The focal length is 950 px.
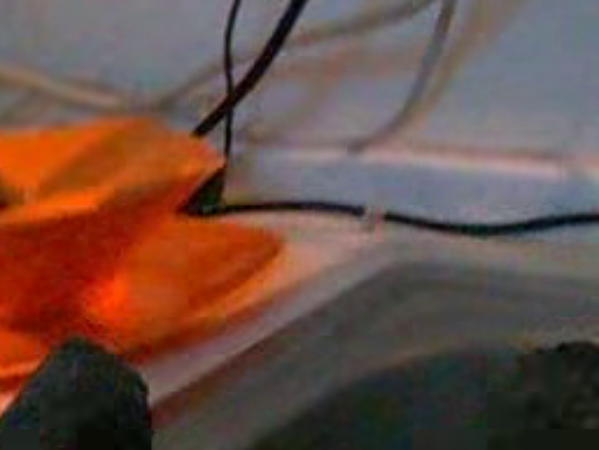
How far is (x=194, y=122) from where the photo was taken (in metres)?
0.519

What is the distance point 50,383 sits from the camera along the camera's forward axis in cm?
8.9

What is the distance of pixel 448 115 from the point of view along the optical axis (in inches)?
18.27

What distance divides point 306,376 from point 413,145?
7.71 inches

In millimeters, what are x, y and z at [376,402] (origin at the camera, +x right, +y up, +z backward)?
(26, -62, -323)

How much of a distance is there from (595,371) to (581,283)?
30.8 cm

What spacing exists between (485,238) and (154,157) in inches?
6.34

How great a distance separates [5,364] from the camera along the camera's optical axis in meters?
0.308

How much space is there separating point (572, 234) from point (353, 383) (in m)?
0.167

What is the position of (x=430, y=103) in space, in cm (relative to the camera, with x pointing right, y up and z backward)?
(6.3, 5.8, -46.8)

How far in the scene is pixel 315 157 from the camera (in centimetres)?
50.2

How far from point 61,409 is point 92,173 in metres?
0.364

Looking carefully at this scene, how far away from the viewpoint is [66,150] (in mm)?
448

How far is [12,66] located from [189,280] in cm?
30.9

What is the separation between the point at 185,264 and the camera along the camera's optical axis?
380 mm

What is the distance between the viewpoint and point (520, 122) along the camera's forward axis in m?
0.448

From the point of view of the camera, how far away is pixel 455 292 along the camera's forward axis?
0.387m

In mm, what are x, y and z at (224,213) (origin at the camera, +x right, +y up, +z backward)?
(-41, 6, -503)
